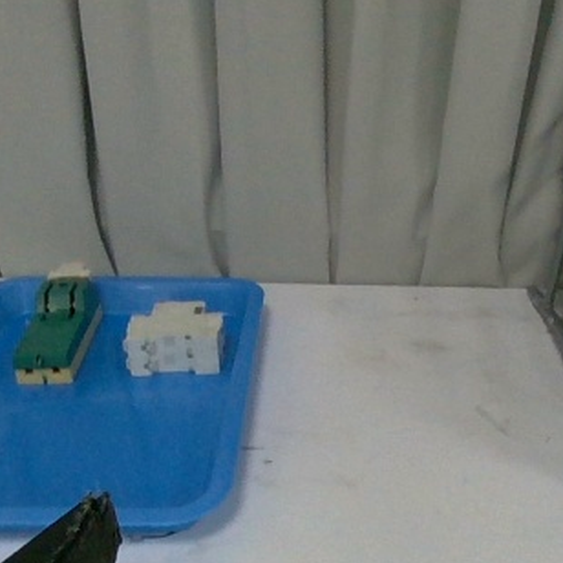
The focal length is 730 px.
A grasp on the green-and-cream block seen at 57,335 requires a jaw opening of about 0.05 m.
The white block seen at 174,342 is approximately 0.08 m in width.
Measured point to point, the blue tray seen at 26,432 and the white block seen at 174,342 are 0.13 m apart.
By my estimate, the blue tray is 0.55 m from the camera.
In camera coordinates, the green-and-cream block seen at 57,335 has a depth of 0.61 m.
